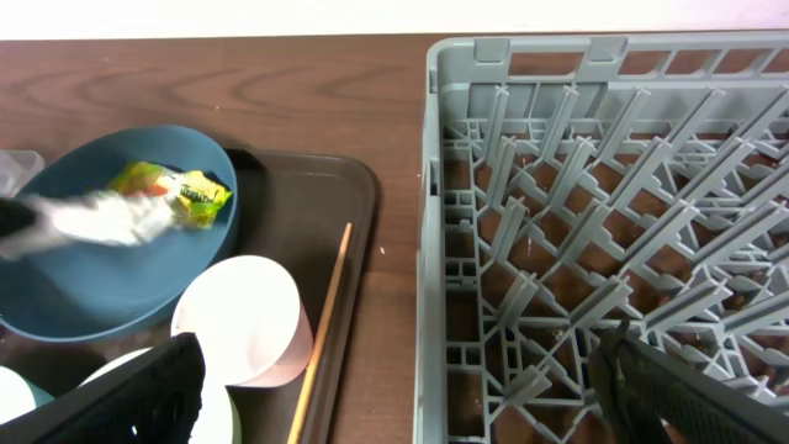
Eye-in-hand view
Input: If the pinkish-white cup at [239, 308] were pushed a little toward the left edge of the frame, would it get farther from the centre?
Output: yes
Input: Would a gripper entering from the left border of the photo reach the pinkish-white cup at [239, 308] sooner than one entering from the right border?
Output: yes
